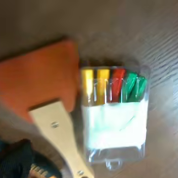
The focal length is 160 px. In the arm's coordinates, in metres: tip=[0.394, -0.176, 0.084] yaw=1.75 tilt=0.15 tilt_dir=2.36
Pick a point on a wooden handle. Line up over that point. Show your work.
Wooden handle: at (57, 134)
Going straight down, the gripper lands at: (99, 98)
Gap right in the image ≈ -0.049 m
Gap up in the image ≈ -0.052 m
Image right, in the arm's axes = (cos(yaw), sin(yaw)) = (cos(1.75), sin(1.75)) = (-0.178, 0.984)
Image up, in the arm's axes = (-sin(yaw), cos(yaw)) = (-0.984, -0.178)
Move = gap right × image right + gap up × image up = -0.049 × (-0.178, 0.984) + (-0.052) × (-0.984, -0.178) = (0.060, -0.039) m
New position = tip + move = (0.394, -0.176) + (0.060, -0.039) = (0.454, -0.215) m
Length of the move = √(0.060² + (-0.039)²) = 0.072 m
Already lined up (within 0.02 m)? 0.072 ≥ 0.02, so no
